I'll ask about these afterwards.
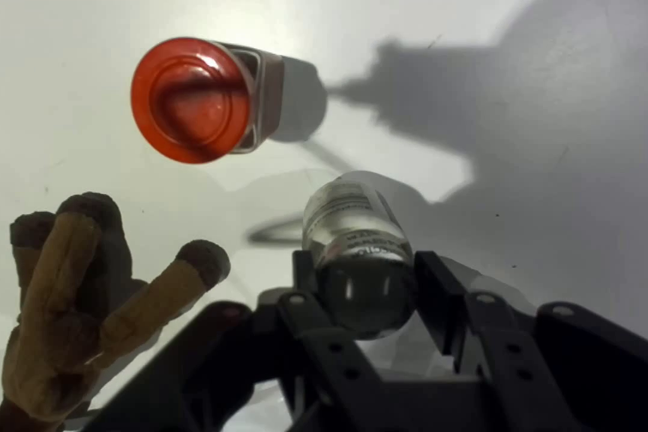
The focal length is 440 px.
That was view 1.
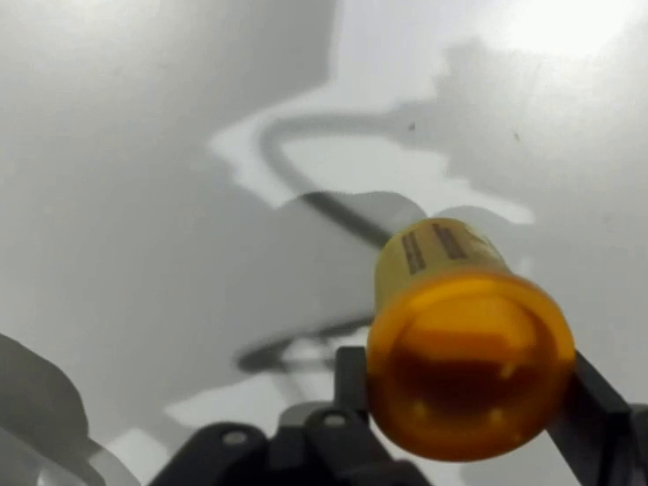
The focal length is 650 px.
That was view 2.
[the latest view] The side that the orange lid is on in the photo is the right.
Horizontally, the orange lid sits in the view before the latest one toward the left.
